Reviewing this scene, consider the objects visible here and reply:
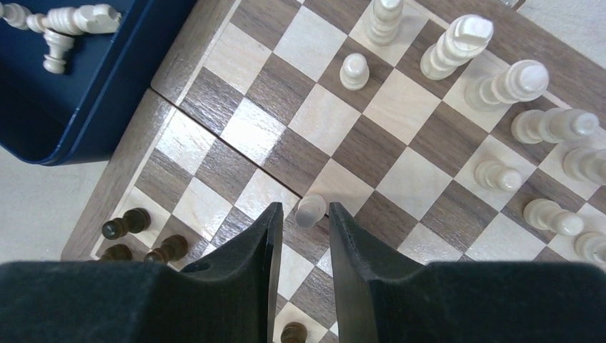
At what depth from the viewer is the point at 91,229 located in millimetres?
207

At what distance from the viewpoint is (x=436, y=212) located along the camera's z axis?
0.172m

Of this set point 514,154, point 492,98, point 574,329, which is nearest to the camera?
point 574,329

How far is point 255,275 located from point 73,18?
22.5 cm

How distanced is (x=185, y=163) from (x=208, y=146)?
1.8 centimetres

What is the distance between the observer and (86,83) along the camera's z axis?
219mm

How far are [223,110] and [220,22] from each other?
0.049 metres

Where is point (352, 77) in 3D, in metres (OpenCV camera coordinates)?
(0.021, -0.047, 0.147)

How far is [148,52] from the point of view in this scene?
0.566 feet

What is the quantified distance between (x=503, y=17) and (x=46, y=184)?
32.5 cm

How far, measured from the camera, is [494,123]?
0.533 feet

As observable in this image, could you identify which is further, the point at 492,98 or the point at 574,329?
the point at 492,98

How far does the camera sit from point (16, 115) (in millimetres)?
201

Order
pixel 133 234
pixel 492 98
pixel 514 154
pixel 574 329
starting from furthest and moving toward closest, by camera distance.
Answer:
pixel 133 234, pixel 514 154, pixel 492 98, pixel 574 329

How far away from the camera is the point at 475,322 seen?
3.0cm

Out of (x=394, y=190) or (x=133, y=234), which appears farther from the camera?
(x=133, y=234)

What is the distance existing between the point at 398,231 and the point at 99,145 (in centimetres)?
18.4

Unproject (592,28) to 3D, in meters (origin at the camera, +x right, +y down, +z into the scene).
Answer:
(0.158, -0.083, 0.172)

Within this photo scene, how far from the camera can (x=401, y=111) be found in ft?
0.552

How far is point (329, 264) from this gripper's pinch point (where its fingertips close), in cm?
5.3

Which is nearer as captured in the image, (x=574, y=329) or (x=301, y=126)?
(x=574, y=329)

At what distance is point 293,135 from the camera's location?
178mm

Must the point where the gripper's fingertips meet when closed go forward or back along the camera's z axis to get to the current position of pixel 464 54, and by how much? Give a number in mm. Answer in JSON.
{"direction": "back", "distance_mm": 30}

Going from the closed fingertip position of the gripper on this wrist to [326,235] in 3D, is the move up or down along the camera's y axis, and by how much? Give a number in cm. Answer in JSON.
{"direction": "down", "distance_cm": 1.9}

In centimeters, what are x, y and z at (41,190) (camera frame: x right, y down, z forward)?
(-20.8, 1.1, 23.9)

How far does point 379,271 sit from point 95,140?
184 millimetres

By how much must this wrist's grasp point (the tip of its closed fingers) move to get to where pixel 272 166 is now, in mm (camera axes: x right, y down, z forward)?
(-20, -21, 33)
